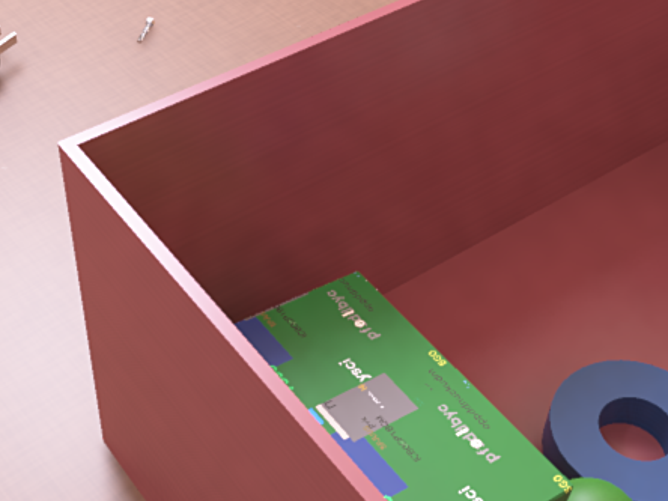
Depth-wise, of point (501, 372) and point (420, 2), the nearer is point (420, 2).
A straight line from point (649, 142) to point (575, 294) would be 117mm long.
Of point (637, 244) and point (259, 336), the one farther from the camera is point (637, 244).
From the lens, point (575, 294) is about 578mm away.
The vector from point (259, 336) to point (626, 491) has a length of 161mm.
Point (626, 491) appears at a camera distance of 481mm.
